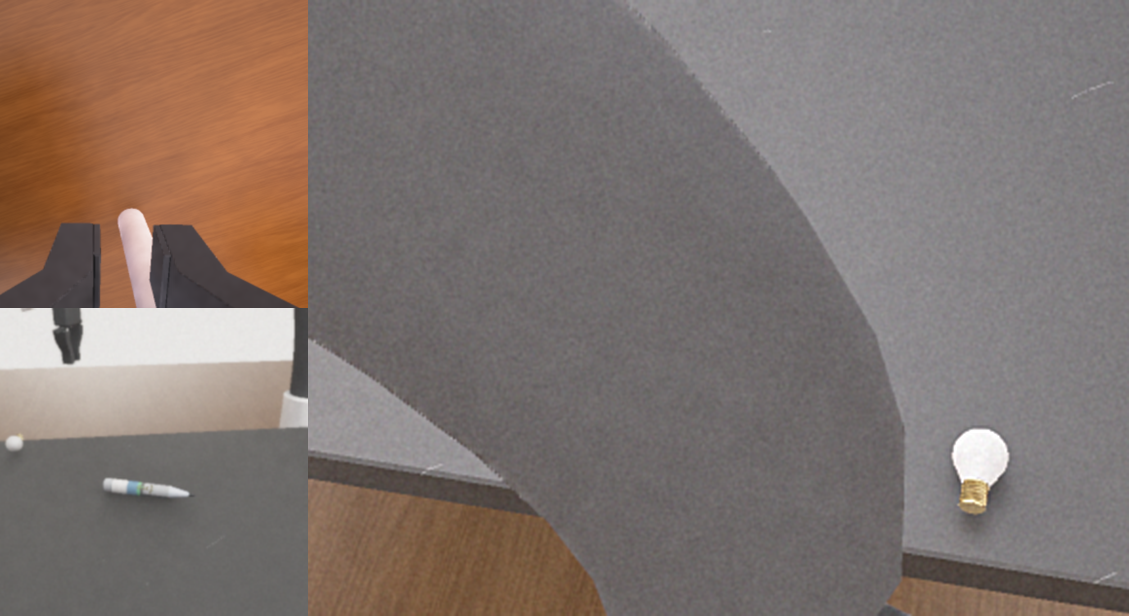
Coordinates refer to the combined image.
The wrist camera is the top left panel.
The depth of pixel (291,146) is 1.166 metres.
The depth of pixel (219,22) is 1.017 metres.
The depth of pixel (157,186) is 1.107 metres.
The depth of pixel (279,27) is 1.058 metres.
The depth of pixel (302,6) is 1.057 metres.
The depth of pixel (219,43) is 1.032 metres.
